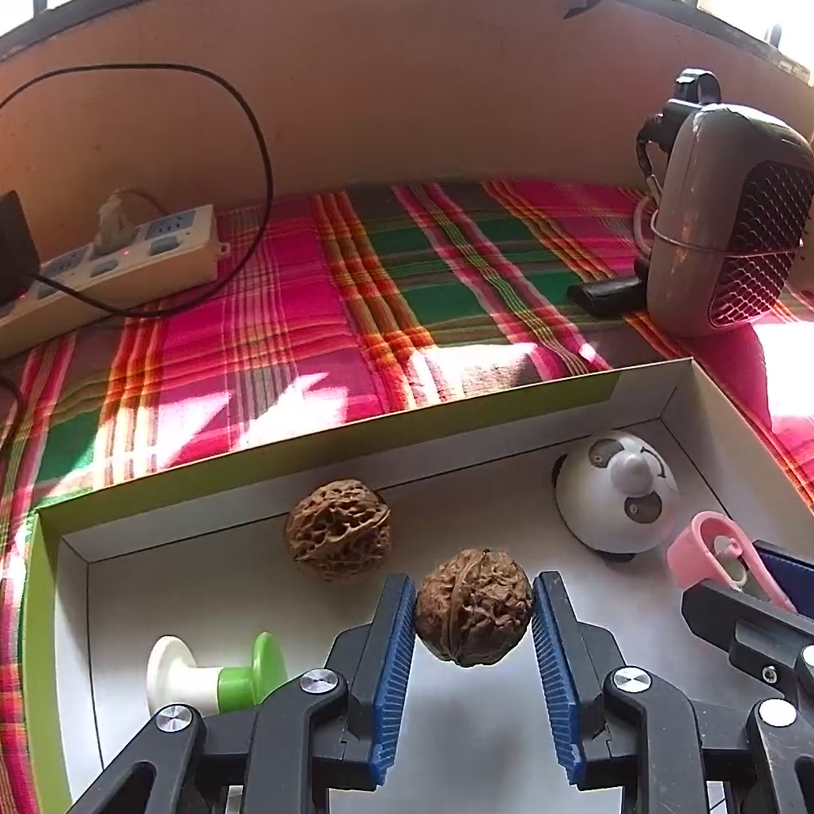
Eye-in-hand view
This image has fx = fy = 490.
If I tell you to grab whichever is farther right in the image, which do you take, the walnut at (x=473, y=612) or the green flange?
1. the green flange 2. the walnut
2
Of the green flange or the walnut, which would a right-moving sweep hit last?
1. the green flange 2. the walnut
2
